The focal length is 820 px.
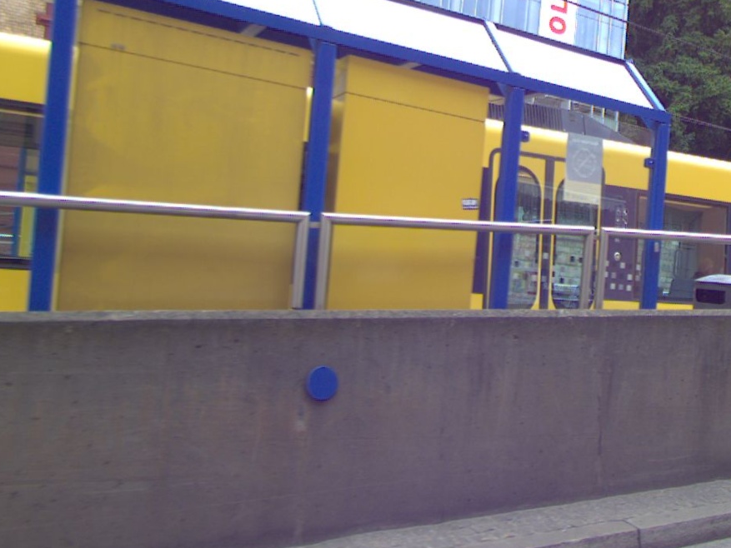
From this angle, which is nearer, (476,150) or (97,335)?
(97,335)

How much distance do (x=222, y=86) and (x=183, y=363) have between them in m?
1.34

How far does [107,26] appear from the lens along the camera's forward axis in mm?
4053

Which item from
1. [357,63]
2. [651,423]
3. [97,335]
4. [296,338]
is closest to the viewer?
[97,335]

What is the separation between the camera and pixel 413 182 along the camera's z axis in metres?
4.72

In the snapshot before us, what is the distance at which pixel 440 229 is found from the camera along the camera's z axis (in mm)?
4786

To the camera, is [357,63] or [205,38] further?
[357,63]

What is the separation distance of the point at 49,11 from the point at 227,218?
1.18 metres

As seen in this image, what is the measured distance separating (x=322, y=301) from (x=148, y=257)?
907mm

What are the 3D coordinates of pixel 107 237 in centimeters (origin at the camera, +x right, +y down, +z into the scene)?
(-120, -16, 409)

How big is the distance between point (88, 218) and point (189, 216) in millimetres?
453

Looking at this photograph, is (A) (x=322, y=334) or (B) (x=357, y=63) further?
(B) (x=357, y=63)

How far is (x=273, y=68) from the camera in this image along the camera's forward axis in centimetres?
435

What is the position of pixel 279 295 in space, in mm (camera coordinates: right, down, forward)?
(-441, 110, 4420)

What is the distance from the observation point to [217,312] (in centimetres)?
400

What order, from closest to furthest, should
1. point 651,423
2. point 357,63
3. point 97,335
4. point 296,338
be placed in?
point 97,335, point 296,338, point 357,63, point 651,423

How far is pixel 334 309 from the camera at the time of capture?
4.23 m

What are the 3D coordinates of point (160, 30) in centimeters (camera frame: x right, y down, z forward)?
(-97, -113, 414)

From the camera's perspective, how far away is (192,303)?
4256 millimetres

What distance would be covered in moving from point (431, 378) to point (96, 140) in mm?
1979

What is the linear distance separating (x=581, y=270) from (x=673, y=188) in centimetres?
461

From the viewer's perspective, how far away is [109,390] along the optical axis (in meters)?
3.79

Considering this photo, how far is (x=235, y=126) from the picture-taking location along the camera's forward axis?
14.1 feet
